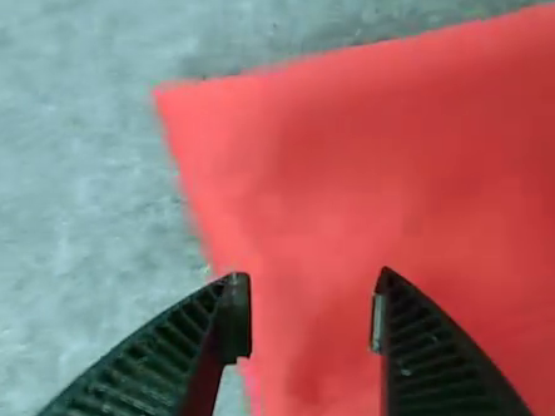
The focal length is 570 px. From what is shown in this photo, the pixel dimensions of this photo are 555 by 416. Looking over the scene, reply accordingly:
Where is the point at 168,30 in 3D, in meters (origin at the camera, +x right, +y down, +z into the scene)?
(-0.028, -0.046, 0.147)

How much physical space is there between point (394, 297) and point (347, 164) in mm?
42

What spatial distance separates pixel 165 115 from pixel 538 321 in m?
0.115

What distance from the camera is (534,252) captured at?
0.153 meters

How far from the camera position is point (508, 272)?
15.5cm

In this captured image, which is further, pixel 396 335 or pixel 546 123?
pixel 546 123

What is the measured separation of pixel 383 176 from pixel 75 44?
0.289 feet

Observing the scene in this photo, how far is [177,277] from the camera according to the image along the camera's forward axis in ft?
0.551

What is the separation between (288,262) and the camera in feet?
0.509

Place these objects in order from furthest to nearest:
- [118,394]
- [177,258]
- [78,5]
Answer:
1. [177,258]
2. [78,5]
3. [118,394]

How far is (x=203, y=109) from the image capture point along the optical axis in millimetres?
150

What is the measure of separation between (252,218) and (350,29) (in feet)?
0.181

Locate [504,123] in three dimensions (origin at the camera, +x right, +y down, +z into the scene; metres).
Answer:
(0.058, -0.022, 0.148)

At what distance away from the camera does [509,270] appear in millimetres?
155

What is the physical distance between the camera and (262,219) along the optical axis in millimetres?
153

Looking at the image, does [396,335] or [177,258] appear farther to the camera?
[177,258]

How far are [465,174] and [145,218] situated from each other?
0.289ft

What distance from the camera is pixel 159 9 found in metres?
0.145

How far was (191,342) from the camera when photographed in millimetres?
106

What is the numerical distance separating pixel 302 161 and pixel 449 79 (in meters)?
0.042

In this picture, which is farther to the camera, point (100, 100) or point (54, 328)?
point (54, 328)

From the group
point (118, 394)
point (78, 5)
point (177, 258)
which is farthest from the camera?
point (177, 258)

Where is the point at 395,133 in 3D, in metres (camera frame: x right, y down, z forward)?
(0.030, -0.019, 0.147)
